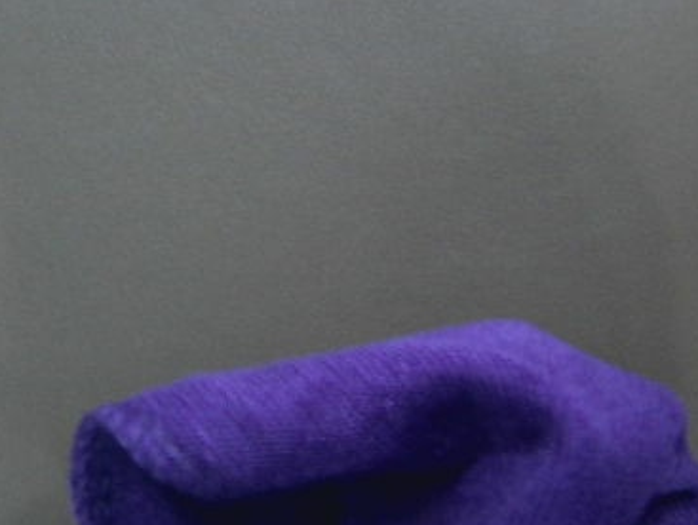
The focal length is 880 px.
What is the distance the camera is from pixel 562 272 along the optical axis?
178 mm

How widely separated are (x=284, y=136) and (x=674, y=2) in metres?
0.083

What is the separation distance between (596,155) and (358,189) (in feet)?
0.158

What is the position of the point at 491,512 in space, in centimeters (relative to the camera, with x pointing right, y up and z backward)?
(2.0, -3.5, -12.8)

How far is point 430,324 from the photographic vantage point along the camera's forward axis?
0.179m

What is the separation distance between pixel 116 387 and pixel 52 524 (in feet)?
0.101

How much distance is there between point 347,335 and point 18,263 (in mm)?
69

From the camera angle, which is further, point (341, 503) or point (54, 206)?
point (54, 206)

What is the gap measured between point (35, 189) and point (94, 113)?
2.0 centimetres

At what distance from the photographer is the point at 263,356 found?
0.591ft

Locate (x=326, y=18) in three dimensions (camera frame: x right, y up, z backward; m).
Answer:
(-0.005, 0.050, -0.177)

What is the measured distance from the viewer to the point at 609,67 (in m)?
0.176

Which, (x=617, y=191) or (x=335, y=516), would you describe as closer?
(x=335, y=516)

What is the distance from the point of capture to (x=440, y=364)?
128mm

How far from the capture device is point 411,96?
177 millimetres

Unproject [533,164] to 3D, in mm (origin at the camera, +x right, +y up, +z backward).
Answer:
(37, 20, -177)

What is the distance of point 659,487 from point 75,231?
4.68 inches

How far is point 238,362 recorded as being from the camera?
0.590 ft

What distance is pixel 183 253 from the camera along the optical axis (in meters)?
0.179

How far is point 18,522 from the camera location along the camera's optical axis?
0.182 metres

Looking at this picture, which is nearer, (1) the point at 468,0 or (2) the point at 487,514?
(2) the point at 487,514
